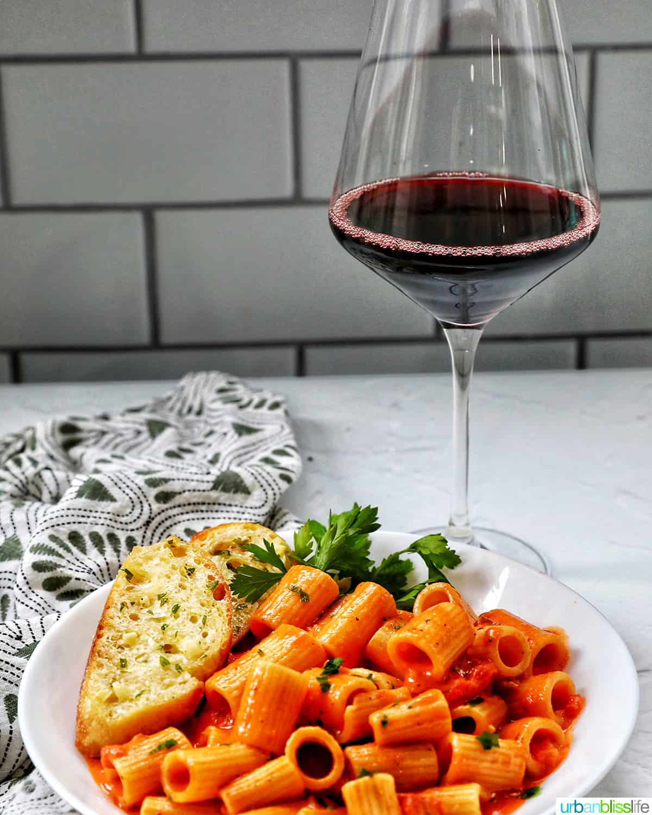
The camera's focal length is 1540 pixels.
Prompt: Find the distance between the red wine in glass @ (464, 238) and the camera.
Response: 62.2 centimetres

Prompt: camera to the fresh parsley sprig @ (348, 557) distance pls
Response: 64.9 centimetres

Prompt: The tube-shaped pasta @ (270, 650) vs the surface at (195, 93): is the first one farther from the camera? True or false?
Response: False

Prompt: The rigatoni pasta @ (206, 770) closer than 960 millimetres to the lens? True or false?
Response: True

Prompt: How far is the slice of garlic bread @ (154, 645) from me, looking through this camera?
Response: 60.6 centimetres

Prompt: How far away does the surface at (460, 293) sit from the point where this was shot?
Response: 64.3 centimetres

